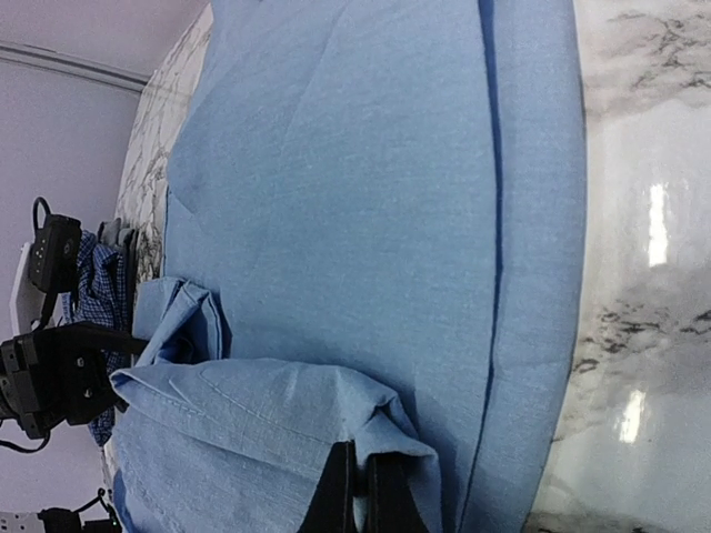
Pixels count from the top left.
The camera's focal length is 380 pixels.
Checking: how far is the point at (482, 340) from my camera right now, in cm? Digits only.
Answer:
8.6
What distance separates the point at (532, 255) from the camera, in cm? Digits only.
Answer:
7.9
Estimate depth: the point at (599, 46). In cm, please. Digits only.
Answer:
7.0
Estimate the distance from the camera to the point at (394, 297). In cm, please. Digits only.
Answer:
10.7
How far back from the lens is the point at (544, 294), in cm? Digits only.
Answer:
7.6
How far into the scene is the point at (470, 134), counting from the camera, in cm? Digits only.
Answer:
9.4
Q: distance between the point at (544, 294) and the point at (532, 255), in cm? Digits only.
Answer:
0.9
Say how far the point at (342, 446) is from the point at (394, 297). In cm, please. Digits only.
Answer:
4.3
